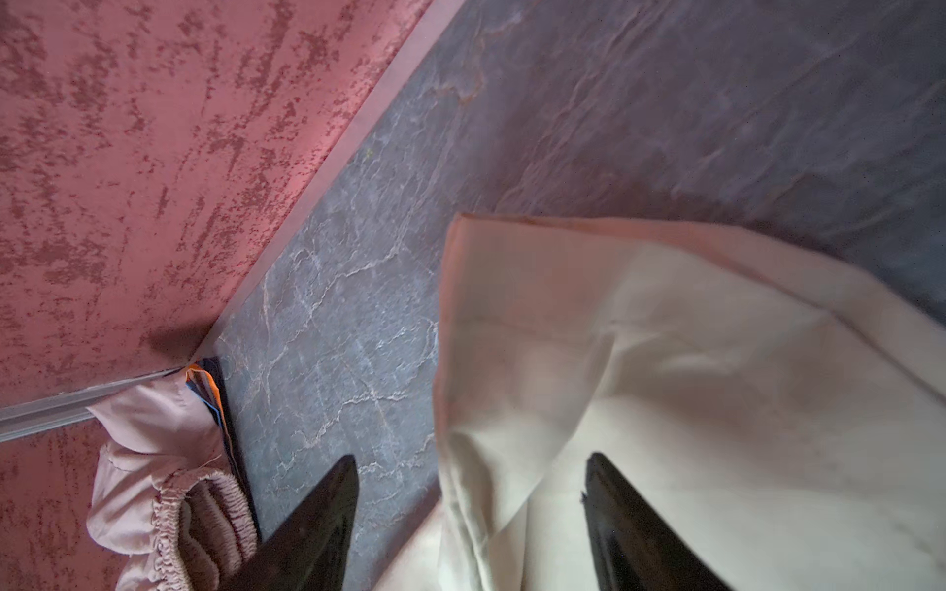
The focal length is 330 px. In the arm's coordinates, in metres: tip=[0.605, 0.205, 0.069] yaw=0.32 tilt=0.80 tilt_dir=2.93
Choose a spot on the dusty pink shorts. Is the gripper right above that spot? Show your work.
Dusty pink shorts: at (153, 461)
Spot straight below the gripper: (544, 414)
Gap right in the image ≈ -0.404 m
Gap up in the image ≈ -0.141 m
Image right, in the arm's axes = (cos(yaw), sin(yaw)) = (cos(0.32), sin(0.32)) = (0.949, 0.315)
Image up, in the arm's axes = (-sin(yaw), cos(yaw)) = (-0.315, 0.949)
Move = gap right × image right + gap up × image up = -0.404 × (0.949, 0.315) + (-0.141) × (-0.315, 0.949) = (-0.339, -0.261) m
New position = tip + move = (0.605, 0.205) + (-0.339, -0.261) = (0.266, -0.056) m
Distance to move = √((-0.339)² + (-0.261)²) = 0.428 m
Lined up (within 0.02 m)? 0.428 ≥ 0.02, so no
